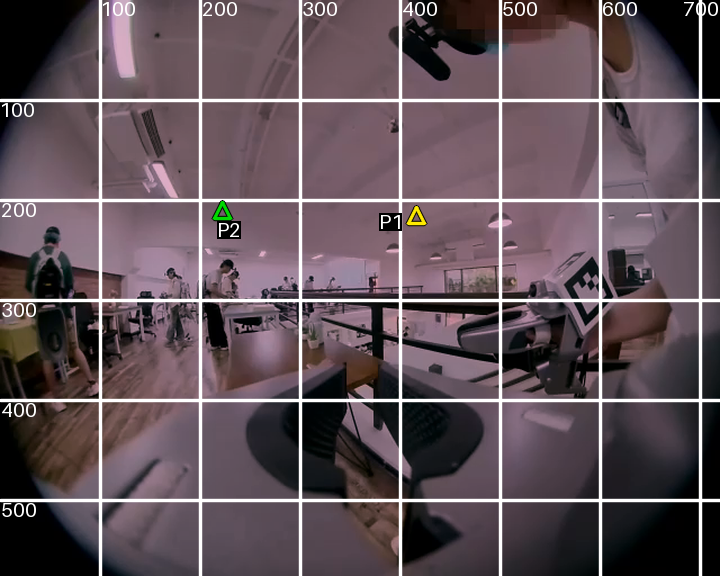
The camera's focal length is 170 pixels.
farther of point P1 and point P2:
Point P1
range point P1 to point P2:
5.40 m
